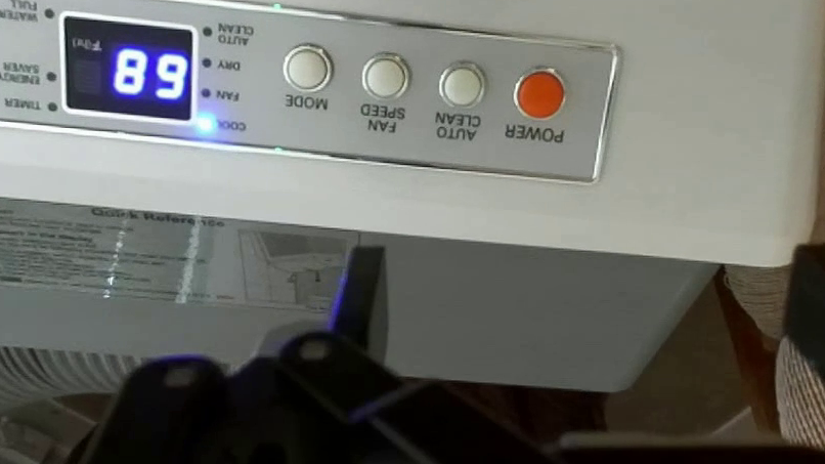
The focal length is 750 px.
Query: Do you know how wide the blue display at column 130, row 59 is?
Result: It measures about 4.0 cm.
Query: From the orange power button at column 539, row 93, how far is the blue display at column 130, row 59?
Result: Straight line: 13.4 cm.
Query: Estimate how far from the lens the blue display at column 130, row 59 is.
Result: Around 24.2 cm.
